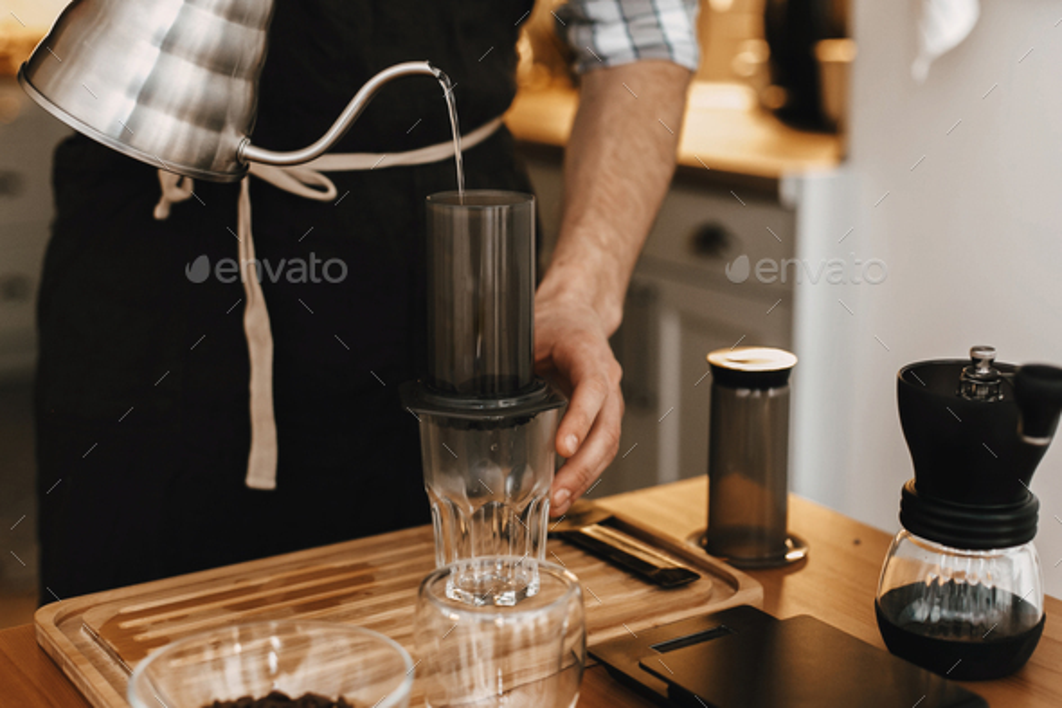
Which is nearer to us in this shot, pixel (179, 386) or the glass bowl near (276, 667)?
glass bowl near (276, 667)
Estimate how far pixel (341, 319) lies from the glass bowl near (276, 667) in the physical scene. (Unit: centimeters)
45.4
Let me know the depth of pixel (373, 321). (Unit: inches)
51.9
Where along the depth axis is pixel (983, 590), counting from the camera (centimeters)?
97.5
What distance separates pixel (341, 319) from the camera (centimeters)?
130.9
